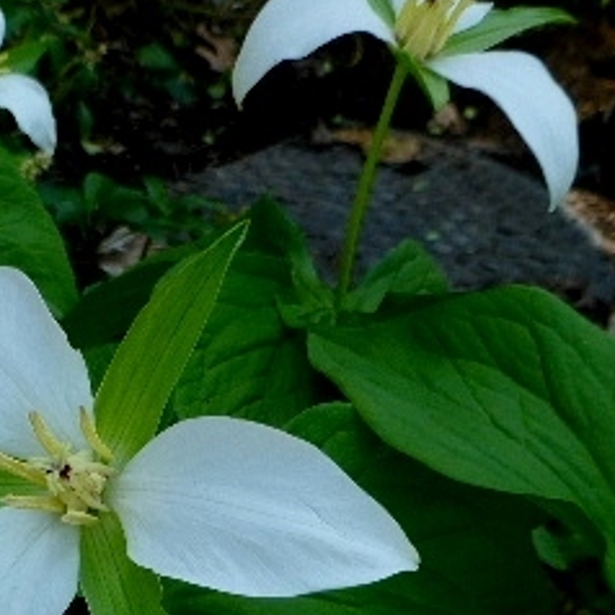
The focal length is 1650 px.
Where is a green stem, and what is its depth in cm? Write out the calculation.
Pixel: (368, 184)
Opposite edges: (337, 313), (399, 63)
Apparent size = sqrt((399 - 337)^2 + (313 - 63)^2) = 258 px
True size: about 6.4 cm
Distance from the camera = focal length * true size / apparent size = 1650 * 6.4 / 258 = 40.9 cm
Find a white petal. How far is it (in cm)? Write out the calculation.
Pixel: (251, 512)
Opposite edges: (114, 481), (414, 551)
Apparent size = sqrt((414 - 114)^2 + (551 - 481)^2) = 308 px
True size: about 4.9 cm
Distance from the camera = focal length * true size / apparent size = 1650 * 4.9 / 308 = 26.3 cm
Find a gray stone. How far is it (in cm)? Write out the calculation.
Pixel: (425, 210)
Opposite edges: (192, 179), (611, 262)
Apparent size = sqrt((611 - 192)^2 + (262 - 179)^2) = 427 px
True size: about 18.1 cm
Distance from the camera = focal length * true size / apparent size = 1650 * 18.1 / 427 = 69.9 cm
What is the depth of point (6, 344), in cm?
29.1
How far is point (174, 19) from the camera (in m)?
0.80
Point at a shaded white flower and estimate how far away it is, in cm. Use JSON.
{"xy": [71, 487], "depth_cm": 28.6}
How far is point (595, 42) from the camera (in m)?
0.84
